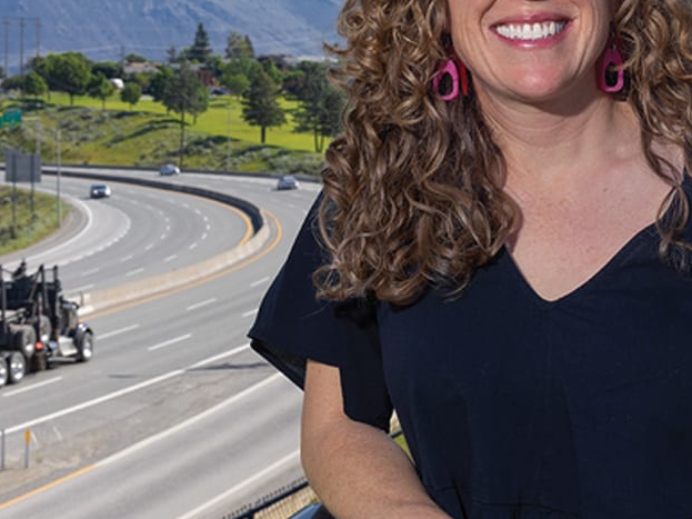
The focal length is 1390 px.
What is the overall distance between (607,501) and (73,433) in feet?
102

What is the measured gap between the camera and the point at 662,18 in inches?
94.8

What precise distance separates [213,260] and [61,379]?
2164 cm

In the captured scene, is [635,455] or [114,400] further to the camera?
[114,400]

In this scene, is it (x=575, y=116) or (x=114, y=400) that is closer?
(x=575, y=116)

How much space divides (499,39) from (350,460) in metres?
0.77

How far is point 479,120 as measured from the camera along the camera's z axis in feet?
8.27

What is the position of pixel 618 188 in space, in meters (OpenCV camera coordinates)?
(0.46, -0.12, 2.33)

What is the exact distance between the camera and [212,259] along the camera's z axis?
60.1m

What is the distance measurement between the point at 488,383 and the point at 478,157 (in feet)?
1.49

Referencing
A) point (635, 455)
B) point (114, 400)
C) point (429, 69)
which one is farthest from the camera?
point (114, 400)

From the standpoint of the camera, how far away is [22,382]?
38.3 m

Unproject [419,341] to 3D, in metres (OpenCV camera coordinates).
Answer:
(0.12, 0.14, 2.31)

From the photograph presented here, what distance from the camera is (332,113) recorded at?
3.03 m

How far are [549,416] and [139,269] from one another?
6235cm

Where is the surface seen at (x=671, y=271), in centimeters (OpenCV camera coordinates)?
(51, 2, 216)

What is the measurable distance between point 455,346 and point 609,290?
0.87 feet

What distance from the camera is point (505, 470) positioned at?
2.22 metres

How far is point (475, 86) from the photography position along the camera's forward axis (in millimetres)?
2536

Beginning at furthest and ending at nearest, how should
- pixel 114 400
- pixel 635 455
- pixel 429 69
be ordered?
pixel 114 400, pixel 429 69, pixel 635 455

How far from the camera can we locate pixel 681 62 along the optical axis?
7.83 feet

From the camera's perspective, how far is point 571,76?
234cm

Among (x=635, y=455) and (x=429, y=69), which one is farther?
(x=429, y=69)
